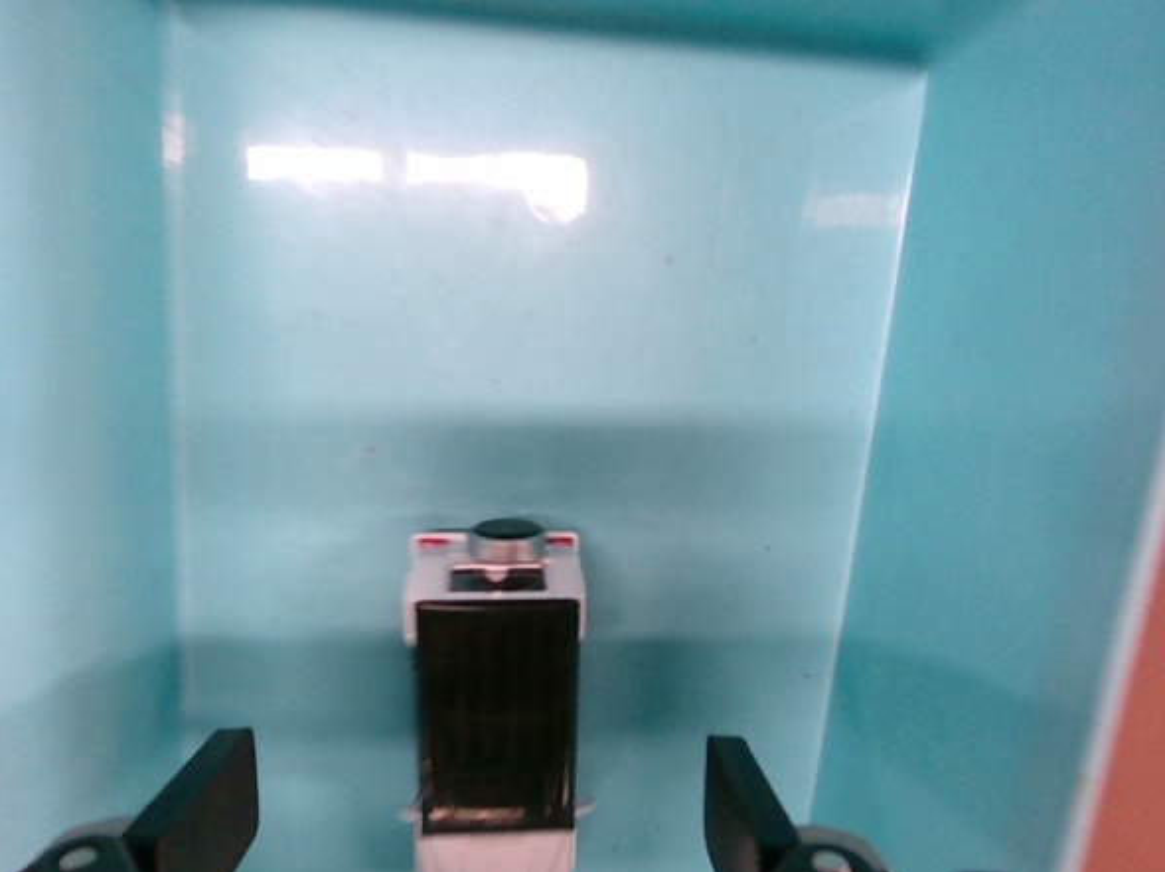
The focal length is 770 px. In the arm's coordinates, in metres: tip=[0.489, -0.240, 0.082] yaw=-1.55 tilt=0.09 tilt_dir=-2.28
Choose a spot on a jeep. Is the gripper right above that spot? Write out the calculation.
Jeep: at (496, 732)
Spot straight below the gripper: (485, 675)
Gap right in the picture ≈ 0.003 m
Gap up in the picture ≈ -0.017 m
Picture right, in the arm's axes = (cos(yaw), sin(yaw)) = (cos(-1.55), sin(-1.55)) = (0.021, -1.000)
Picture up, in the arm's axes = (-sin(yaw), cos(yaw)) = (1.000, 0.021)
Move = gap right * picture right + gap up * picture up = 0.003 * (0.021, -1.000) + (-0.017) * (1.000, 0.021) = (-0.017, -0.003) m
Target = tip + move = (0.489, -0.240) + (-0.017, -0.003) = (0.472, -0.243) m
Distance to move = sqrt((-0.017)^2 + (-0.003)^2) = 0.017 m
Lined up (within 0.02 m)? 0.017 < 0.02, so yes
